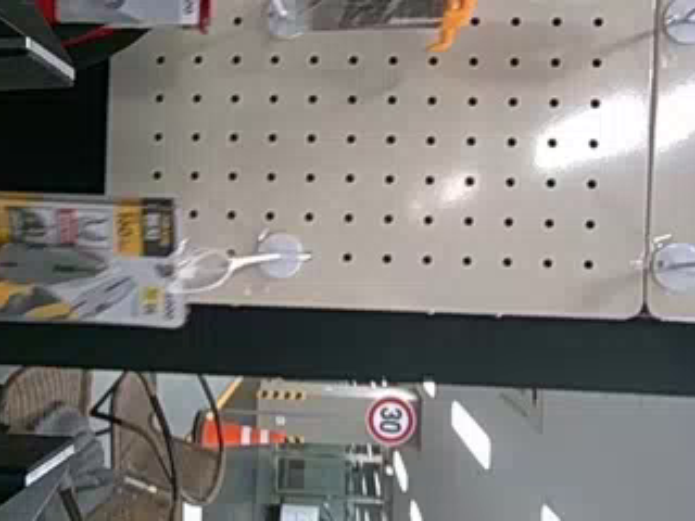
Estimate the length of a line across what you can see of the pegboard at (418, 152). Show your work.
Real span ≈ 39.9 cm
Endpoints: (108, 142), (649, 160)
Apparent span = √((649 - 108)² + (160 - 142)²) = 541 px
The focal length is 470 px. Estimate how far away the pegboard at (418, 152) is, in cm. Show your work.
Depth = focal length × real span / apparent span = 470 × 39.9 / 541 = 34.7 cm
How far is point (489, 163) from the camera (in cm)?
34.3
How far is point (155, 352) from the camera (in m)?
0.39
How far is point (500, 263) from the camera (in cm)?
34.4
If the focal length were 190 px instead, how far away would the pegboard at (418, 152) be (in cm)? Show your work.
Depth = focal length × real span / apparent span = 190 × 39.9 / 541 = 14.0 cm
